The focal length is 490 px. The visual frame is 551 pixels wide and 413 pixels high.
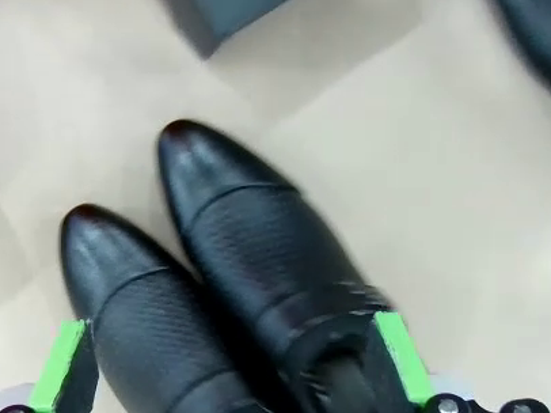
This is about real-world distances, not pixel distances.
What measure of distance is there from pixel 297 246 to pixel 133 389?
0.122 meters

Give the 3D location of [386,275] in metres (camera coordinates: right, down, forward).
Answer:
(0.077, 0.048, 0.336)

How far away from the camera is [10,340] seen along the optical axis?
0.298 m

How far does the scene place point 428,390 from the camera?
106 mm

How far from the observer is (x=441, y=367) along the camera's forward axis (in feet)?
1.088

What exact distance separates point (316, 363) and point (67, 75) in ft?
0.865

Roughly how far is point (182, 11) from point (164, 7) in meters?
0.047

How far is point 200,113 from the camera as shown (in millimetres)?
337

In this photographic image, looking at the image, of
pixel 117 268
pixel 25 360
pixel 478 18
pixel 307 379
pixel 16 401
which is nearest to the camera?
pixel 16 401

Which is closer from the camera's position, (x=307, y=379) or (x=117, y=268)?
(x=307, y=379)

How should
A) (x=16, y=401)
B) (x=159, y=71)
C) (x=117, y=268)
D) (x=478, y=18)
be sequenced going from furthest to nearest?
(x=478, y=18) → (x=159, y=71) → (x=117, y=268) → (x=16, y=401)

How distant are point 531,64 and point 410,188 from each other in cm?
16.3

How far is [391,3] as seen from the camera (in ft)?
1.203

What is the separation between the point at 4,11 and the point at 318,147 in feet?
0.894

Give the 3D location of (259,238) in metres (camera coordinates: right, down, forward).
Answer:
(-0.008, 0.018, 0.272)

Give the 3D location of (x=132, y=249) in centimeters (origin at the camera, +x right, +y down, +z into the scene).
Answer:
(-8.4, 2.6, 28.0)

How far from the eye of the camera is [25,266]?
307 millimetres

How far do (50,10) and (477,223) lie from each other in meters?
0.366

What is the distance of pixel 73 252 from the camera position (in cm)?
27.9

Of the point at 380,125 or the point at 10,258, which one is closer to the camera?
the point at 10,258

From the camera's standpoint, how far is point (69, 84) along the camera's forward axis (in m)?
0.329

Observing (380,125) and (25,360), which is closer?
(25,360)

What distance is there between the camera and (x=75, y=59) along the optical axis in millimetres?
333
